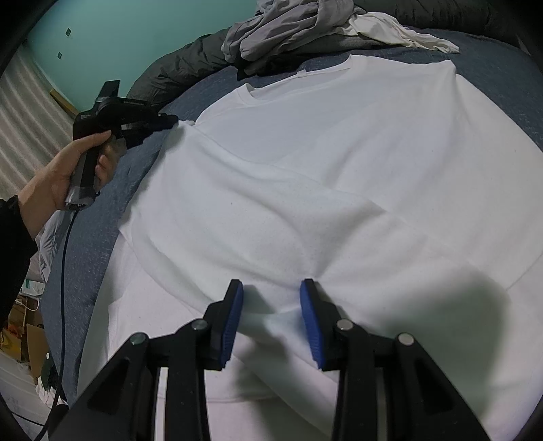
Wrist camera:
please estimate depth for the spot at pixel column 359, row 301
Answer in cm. 9.7
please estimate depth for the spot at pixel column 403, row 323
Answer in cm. 8.1
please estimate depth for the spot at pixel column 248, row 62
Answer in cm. 35.2
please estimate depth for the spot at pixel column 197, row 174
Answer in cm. 19.7
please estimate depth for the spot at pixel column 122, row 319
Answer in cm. 16.4
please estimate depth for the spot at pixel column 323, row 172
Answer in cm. 13.6
